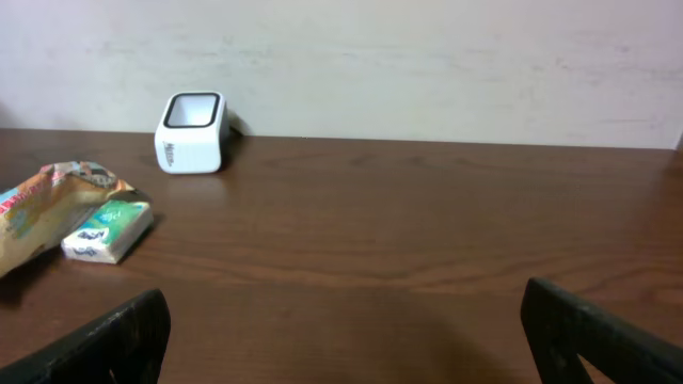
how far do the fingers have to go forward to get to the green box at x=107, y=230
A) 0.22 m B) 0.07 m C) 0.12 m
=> A) 0.22 m
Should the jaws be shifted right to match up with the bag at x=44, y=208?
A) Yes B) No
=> B) No
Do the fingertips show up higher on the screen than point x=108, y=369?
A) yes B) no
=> A) yes
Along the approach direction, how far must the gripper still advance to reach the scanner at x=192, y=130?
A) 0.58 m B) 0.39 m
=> B) 0.39 m
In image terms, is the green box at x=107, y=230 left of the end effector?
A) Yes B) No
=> A) Yes
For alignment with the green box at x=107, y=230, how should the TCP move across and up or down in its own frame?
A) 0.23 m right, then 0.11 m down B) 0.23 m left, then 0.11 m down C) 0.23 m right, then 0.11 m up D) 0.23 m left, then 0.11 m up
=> B) 0.23 m left, then 0.11 m down
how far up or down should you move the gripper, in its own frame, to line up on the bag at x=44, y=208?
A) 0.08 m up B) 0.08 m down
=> B) 0.08 m down
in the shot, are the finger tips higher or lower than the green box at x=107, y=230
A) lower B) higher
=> A) lower
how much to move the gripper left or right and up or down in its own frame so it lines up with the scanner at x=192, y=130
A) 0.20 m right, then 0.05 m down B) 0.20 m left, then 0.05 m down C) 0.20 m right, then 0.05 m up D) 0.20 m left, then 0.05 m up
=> B) 0.20 m left, then 0.05 m down
